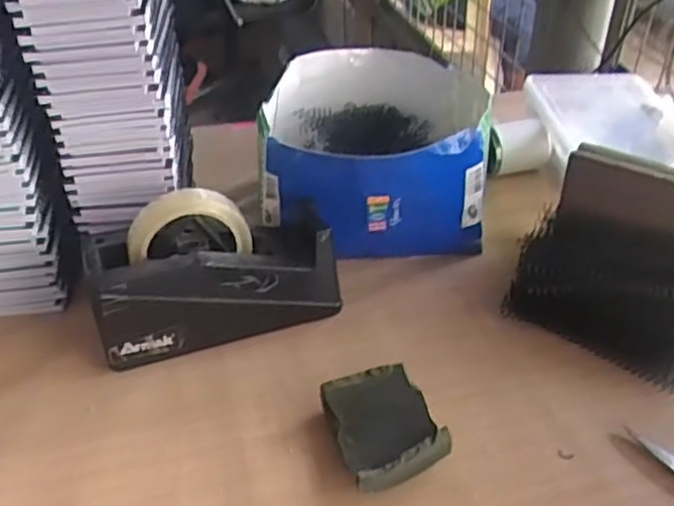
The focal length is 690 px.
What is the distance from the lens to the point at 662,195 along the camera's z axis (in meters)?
0.61

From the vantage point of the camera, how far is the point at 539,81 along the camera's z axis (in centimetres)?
90.3

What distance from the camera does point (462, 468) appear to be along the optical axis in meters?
0.51

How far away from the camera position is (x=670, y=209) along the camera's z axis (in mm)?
607

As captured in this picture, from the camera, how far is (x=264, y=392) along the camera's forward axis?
562 mm

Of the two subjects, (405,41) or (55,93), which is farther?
(405,41)

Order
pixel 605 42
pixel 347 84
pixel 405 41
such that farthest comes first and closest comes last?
pixel 405 41 > pixel 605 42 > pixel 347 84

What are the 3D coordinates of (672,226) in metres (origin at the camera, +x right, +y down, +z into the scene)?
(0.294, -0.023, 0.601)

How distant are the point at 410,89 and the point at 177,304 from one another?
0.39m

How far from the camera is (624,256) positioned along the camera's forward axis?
1.996 feet

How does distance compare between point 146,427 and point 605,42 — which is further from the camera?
point 605,42

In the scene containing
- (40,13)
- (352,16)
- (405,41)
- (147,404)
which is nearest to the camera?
(40,13)

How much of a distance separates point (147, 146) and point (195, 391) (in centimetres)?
20.9

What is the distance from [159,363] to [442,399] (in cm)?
24.3

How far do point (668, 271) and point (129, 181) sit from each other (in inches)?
18.52

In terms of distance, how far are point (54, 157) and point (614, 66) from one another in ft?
2.73

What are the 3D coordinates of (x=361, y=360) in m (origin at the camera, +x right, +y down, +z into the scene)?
(0.021, 0.093, 0.593)

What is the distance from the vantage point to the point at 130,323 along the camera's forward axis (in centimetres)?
55.7

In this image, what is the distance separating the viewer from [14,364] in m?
0.59

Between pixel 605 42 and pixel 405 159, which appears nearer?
pixel 405 159

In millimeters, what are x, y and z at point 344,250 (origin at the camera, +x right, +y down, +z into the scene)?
(7, -2, 671)

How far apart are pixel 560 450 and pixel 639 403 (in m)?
0.09

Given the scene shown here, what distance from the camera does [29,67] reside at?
1.721 feet
